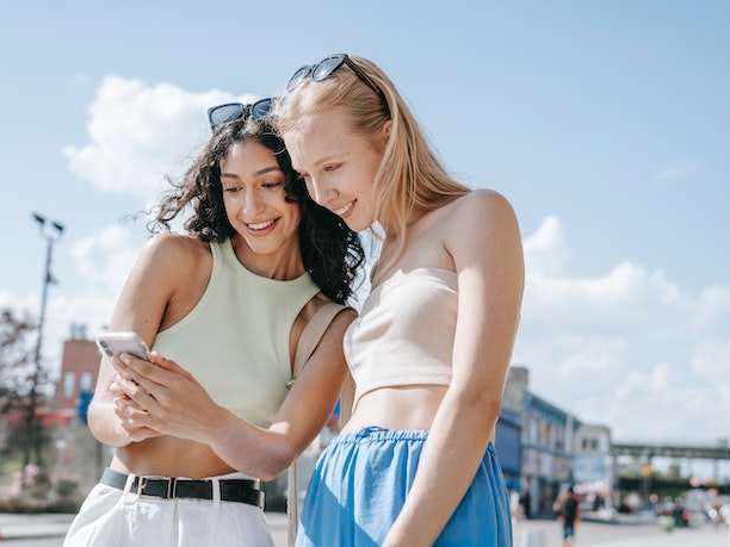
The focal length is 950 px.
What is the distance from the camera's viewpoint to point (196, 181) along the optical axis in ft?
10.00

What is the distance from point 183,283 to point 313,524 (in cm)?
88

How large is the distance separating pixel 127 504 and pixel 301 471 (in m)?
1.66

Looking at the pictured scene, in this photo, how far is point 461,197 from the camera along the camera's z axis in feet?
7.76

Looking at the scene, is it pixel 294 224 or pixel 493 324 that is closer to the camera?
pixel 493 324

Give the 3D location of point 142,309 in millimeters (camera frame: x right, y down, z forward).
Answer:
(-633, 102, 2685)

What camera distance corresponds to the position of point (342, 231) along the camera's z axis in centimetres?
313

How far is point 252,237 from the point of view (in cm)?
288

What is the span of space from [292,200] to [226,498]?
92 cm

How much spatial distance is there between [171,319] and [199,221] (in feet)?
1.26

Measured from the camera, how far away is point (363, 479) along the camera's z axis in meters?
2.17

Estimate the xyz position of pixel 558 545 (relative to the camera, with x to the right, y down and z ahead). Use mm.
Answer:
(5060, 7100, 24691)

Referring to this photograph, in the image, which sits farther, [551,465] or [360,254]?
[551,465]

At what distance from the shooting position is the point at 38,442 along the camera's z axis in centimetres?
3169

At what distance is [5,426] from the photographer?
31.7 metres

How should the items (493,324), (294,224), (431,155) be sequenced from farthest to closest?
(294,224)
(431,155)
(493,324)

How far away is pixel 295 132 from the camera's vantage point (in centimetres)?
247

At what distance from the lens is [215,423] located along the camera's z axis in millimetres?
2354

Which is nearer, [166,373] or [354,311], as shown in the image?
[166,373]

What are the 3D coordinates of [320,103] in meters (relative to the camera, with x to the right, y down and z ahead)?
(-0.12, -0.44, 2.44)

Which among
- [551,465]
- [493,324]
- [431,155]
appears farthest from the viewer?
[551,465]

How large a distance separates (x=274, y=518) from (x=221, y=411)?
86.4ft

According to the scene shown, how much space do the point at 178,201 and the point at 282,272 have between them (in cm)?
43
